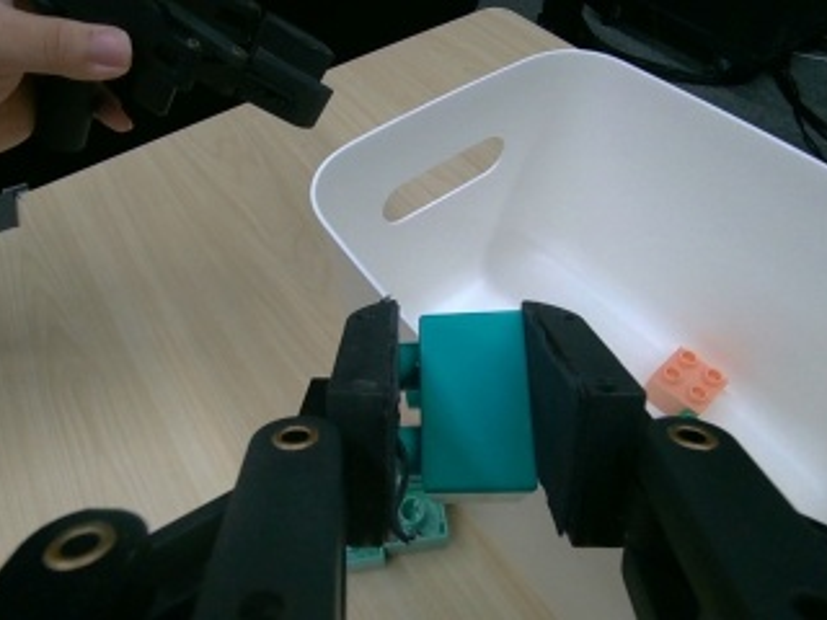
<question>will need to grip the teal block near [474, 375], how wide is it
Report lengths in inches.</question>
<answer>Around 0.7in</answer>
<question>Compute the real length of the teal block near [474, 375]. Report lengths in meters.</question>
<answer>Around 0.031m</answer>
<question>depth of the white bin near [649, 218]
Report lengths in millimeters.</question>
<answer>Around 317mm</answer>
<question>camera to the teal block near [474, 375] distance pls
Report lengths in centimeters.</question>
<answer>Around 9.5cm</answer>
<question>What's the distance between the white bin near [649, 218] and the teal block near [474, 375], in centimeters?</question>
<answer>Around 26.2cm</answer>
